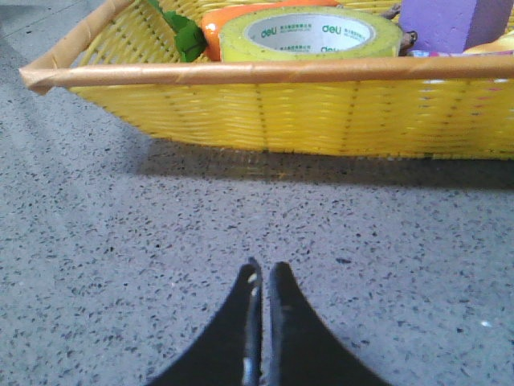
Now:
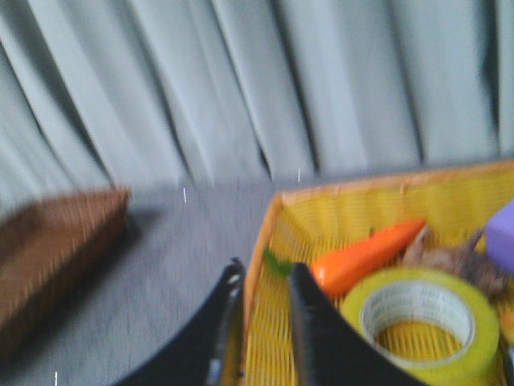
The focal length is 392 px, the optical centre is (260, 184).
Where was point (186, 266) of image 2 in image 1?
[52, 42]
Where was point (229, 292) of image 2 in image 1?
on the gripper
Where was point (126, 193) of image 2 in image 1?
out of view
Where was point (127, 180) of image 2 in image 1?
out of view
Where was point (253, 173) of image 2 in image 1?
out of view
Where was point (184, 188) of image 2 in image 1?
out of view
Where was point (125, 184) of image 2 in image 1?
out of view
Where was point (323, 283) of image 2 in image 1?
[208, 35]
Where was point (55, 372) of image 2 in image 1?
out of view
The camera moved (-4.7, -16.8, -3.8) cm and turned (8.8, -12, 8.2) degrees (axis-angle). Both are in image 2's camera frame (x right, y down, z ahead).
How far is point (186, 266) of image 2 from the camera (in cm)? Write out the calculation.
Match in image 1: (52, 42)
Lens distortion: small
Corrected for the turn = (52, 42) rotated by (-8.8, 12, -8.2) degrees = (142, 137)
Shift in y = 137 - 266 = -129 px
Pixels from centre = 137 - 184 = -47 px
Depth = (focal length * move down - pixels from centre * move ahead) / shift = (392 * (-16.8) - (-47) * (-3.8)) / (-129) = (-6585.6 - 178.6) / (-129) = -6764.2 / (-129) = 52.4 cm
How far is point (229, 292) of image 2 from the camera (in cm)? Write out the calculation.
Match in image 1: it moves with the camera, so can't triangulate
Depth ~ 9.4 cm
